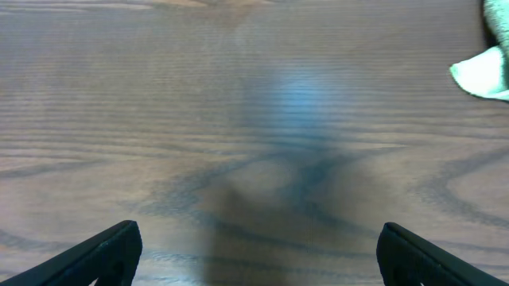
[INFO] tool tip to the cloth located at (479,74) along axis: 171 mm
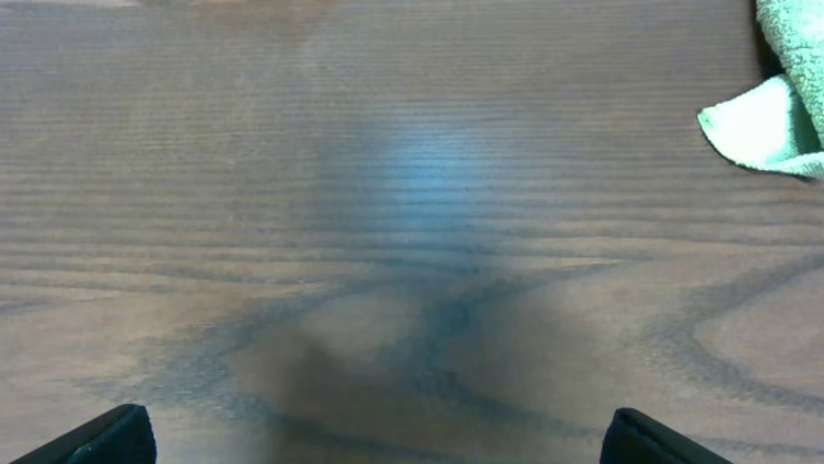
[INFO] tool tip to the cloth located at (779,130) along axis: 178 mm
